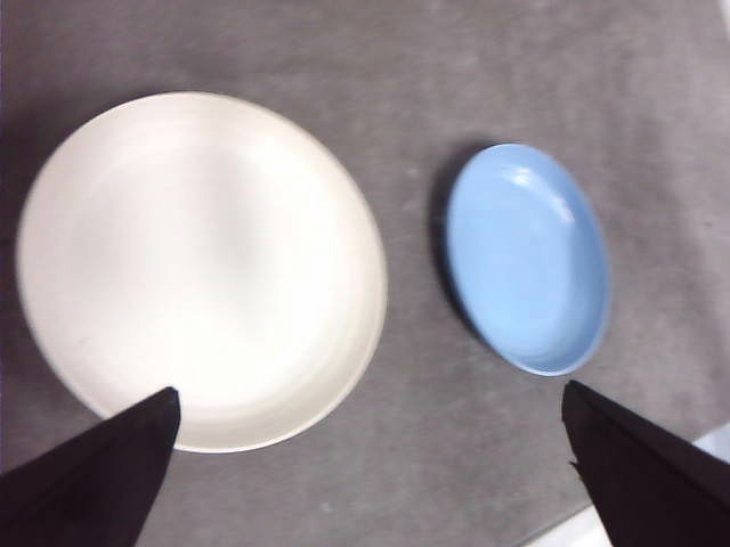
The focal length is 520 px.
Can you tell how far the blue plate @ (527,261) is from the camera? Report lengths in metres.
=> Its depth is about 0.465 metres.
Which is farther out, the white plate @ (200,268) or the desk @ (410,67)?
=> The desk sits farther back.
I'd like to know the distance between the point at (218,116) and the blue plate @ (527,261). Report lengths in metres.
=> Roughly 0.290 metres.
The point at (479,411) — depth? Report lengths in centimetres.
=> The depth is 40.9 centimetres.
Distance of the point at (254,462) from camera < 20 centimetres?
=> No
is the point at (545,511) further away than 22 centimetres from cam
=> Yes
